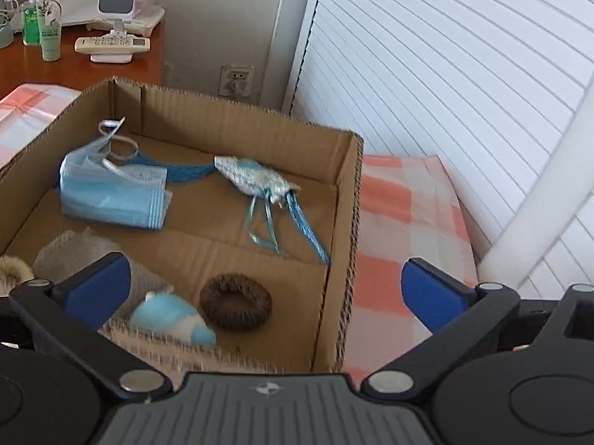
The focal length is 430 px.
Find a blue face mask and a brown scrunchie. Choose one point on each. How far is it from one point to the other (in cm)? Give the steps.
Blue face mask: pixel (111, 192), depth: about 30.6 cm
Brown scrunchie: pixel (236, 301), depth: about 27.8 cm
Gap in the image plane: about 12.0 cm
Depth gap = 30.6 - 27.8 = 2.8 cm
Total distance = sqrt(gap in the image plane^2 + depth gap^2) = sqrt(12.0^2 + 2.8^2) = 12.3 cm
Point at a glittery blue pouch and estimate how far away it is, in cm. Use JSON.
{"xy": [251, 175], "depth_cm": 36.7}
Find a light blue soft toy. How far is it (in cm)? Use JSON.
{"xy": [171, 319], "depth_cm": 21.8}
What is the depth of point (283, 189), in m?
0.356
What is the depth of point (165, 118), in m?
0.408
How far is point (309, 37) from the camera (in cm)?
101.4
